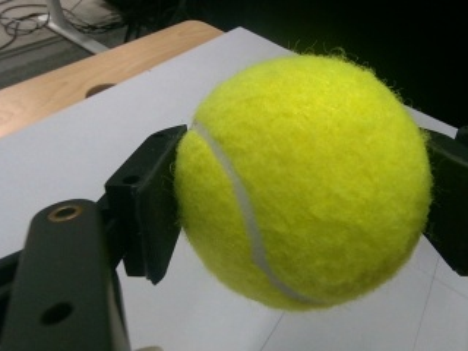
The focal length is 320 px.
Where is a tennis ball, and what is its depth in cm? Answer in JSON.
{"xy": [303, 179], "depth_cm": 7.2}
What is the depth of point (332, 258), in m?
0.08
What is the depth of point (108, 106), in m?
0.35
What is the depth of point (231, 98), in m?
0.08
